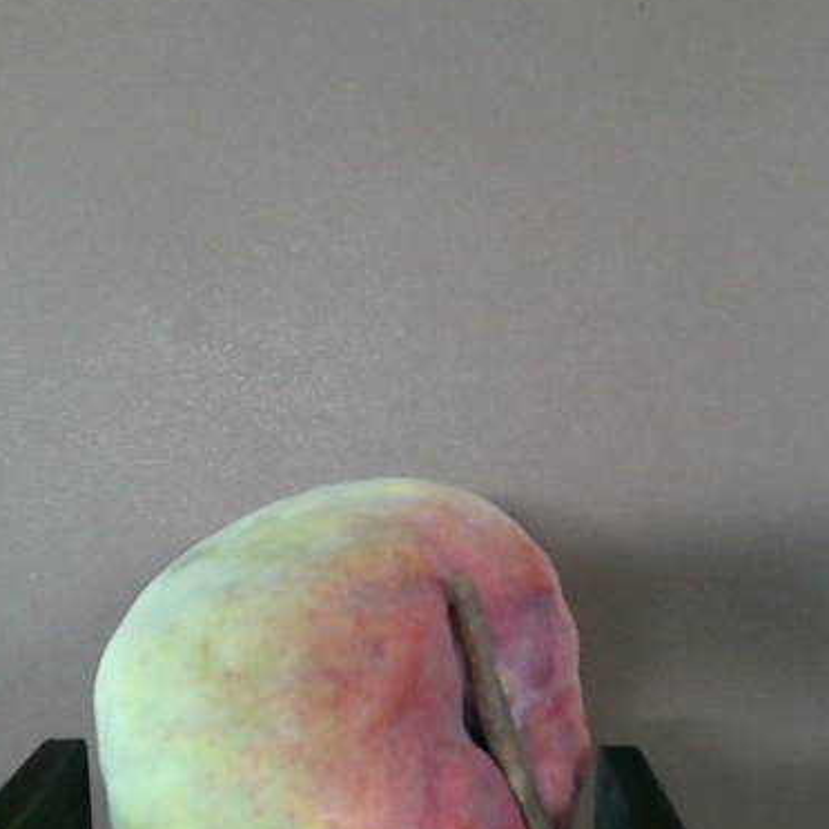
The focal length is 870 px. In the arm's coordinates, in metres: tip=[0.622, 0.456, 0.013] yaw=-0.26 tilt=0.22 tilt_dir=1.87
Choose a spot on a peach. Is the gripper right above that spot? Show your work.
Peach: at (348, 740)
Spot straight below the gripper: (350, 765)
Error right in the picture ≈ 0.011 m
Error up in the picture ≈ 0.021 m
Picture right, in the arm's axes = (cos(yaw), sin(yaw)) = (cos(-0.26), sin(-0.26)) = (0.966, -0.257)
Picture up, in the arm's axes = (-sin(yaw), cos(yaw)) = (0.257, 0.966)
Move = error right * picture right + error up * picture up = 0.011 * (0.966, -0.257) + 0.021 * (0.257, 0.966) = (0.016, 0.017) m
Goal = tip + move = (0.622, 0.456) + (0.016, 0.017) = (0.638, 0.473) m
Length of the move = sqrt(0.016^2 + 0.017^2) = 0.023 m
Lined up (within 0.02 m)? 0.023 >= 0.02, so no
